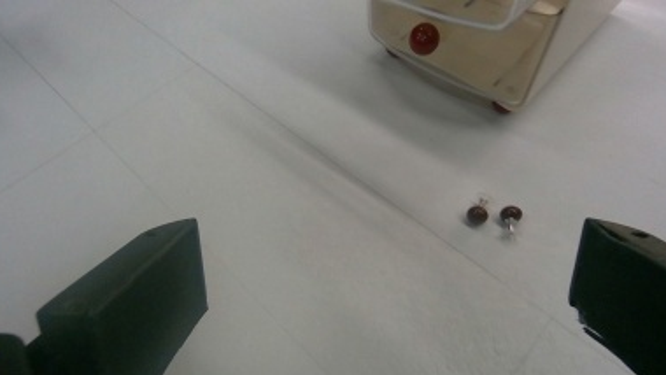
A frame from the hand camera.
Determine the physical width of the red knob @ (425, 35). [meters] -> About 0.016m, judging by the image.
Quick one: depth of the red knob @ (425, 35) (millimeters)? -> It's roughly 213mm from the lens.
